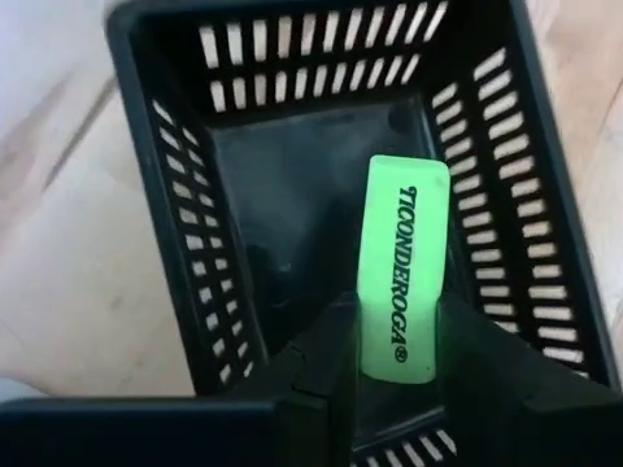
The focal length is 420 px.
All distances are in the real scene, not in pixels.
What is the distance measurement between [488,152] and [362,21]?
0.057 metres

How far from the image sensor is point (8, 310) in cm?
14.2

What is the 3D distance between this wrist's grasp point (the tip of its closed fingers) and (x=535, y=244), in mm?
55

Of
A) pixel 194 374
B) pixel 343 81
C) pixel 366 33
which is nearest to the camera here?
pixel 194 374

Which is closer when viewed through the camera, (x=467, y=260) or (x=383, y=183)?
(x=383, y=183)

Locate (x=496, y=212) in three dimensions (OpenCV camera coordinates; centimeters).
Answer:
(6.4, -0.7, 13.9)

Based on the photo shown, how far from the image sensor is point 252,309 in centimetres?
15.1

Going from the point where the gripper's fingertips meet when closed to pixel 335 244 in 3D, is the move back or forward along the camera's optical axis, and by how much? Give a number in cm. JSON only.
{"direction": "forward", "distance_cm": 4.9}

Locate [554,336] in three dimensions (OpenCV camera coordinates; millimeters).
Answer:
(81, 34, 131)

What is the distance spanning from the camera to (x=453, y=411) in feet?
0.276

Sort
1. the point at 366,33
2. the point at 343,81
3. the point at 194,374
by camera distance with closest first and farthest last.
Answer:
the point at 194,374 < the point at 366,33 < the point at 343,81

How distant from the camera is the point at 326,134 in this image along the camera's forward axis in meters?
0.159

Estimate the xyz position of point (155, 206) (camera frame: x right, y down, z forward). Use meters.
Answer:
(-0.035, -0.006, 0.100)

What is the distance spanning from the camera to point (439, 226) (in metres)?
0.101

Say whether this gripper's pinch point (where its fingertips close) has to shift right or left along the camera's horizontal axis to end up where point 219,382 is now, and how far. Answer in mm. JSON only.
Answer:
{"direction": "left", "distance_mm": 44}

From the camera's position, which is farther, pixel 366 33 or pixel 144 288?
pixel 144 288

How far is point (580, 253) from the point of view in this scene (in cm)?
11.2

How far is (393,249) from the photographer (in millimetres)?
102

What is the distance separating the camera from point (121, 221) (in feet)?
0.488

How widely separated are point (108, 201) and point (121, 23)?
2.60 inches

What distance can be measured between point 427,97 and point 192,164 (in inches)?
3.51

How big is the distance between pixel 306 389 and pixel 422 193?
0.061 metres

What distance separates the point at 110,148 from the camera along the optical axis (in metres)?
0.150

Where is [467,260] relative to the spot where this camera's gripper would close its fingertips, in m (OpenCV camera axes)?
(0.039, -0.010, 0.051)

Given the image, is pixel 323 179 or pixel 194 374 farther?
pixel 323 179

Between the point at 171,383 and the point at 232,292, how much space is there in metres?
0.041

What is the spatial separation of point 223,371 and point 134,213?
0.228 ft
